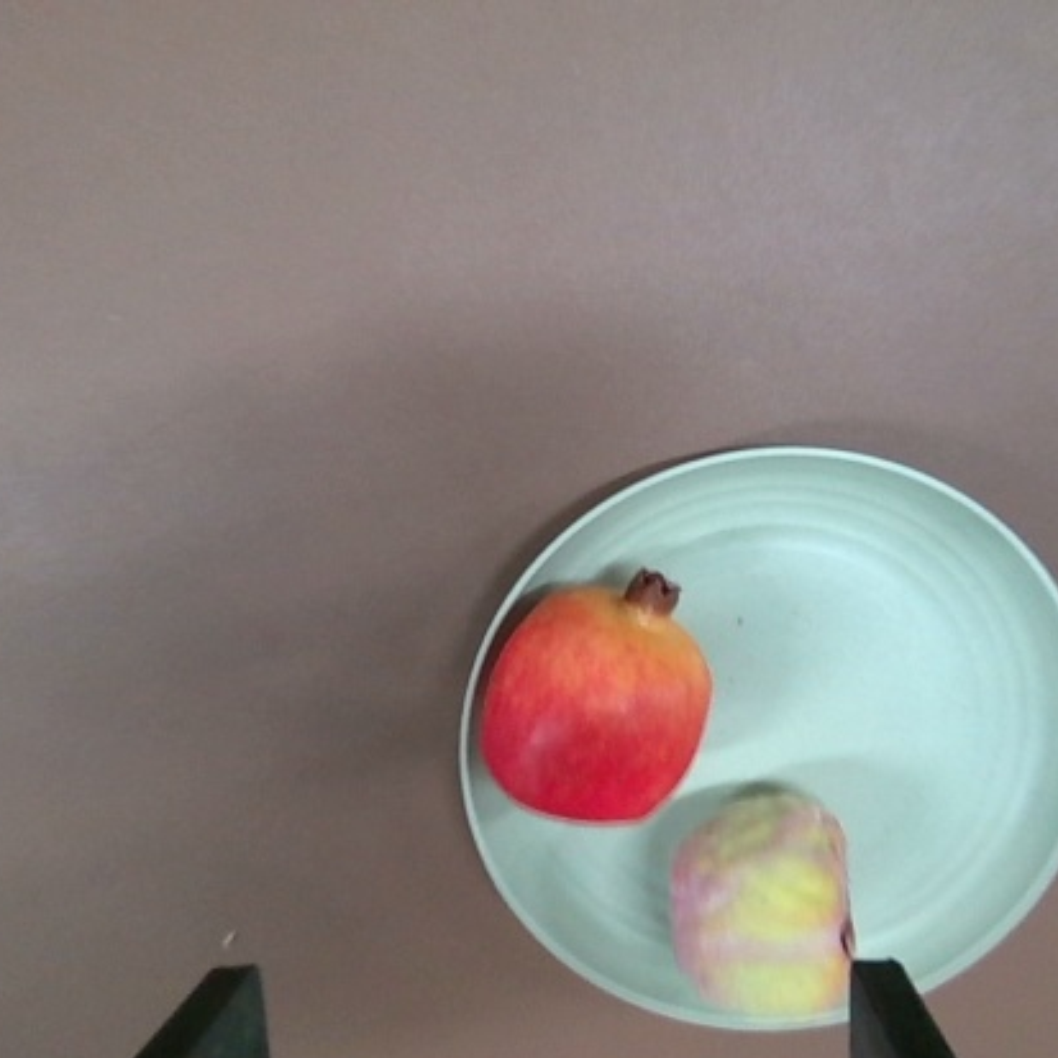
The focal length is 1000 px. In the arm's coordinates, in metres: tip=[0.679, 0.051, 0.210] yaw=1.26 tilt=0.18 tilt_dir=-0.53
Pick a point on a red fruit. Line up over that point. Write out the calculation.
Red fruit: at (598, 690)
Where the gripper would land: (600, 686)
Offset right in the picture ~ 0.000 m
Offset up in the picture ~ -0.002 m
Picture right, in the arm's axes = (cos(yaw), sin(yaw)) = (cos(1.26), sin(1.26)) = (0.306, 0.952)
Picture up, in the arm's axes = (-sin(yaw), cos(yaw)) = (-0.952, 0.306)
Move = offset right * picture right + offset up * picture up = 0.000 * (0.306, 0.952) + (-0.002) * (-0.952, 0.306) = (0.002, -0.001) m
New position = tip + move = (0.679, 0.051) + (0.002, -0.001) = (0.681, 0.050) m
Distance to move = sqrt(0.002**2 + (-0.001)**2) = 0.002 m
Already lined up (within 0.02 m)? 0.002 < 0.02, so yes
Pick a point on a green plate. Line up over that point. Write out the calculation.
Green plate: at (900, 659)
Where the gripper would land: (600, 686)
Offset right in the picture ~ 0.106 m
Offset up in the picture ~ -0.014 m, ignoring height (the point only appears above the landing spot because of the viewpoint)
Picture right, in the arm's axes = (cos(yaw), sin(yaw)) = (cos(1.26), sin(1.26)) = (0.306, 0.952)
Picture up, in the arm's axes = (-sin(yaw), cos(yaw)) = (-0.952, 0.306)
Move = offset right * picture right + offset up * picture up = 0.106 * (0.306, 0.952) + (-0.014) * (-0.952, 0.306) = (0.046, 0.097) m
New position = tip + move = (0.679, 0.051) + (0.046, 0.097) = (0.725, 0.148) m
Distance to move = sqrt(0.046**2 + 0.097**2) = 0.107 m
Already lined up (within 0.02 m)? 0.107 >= 0.02, so no
